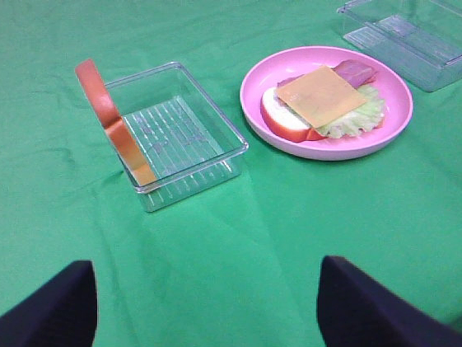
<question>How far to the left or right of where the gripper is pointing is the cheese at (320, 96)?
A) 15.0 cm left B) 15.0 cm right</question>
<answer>B) 15.0 cm right</answer>
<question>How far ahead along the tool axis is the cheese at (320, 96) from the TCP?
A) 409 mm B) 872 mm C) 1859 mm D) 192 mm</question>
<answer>A) 409 mm</answer>
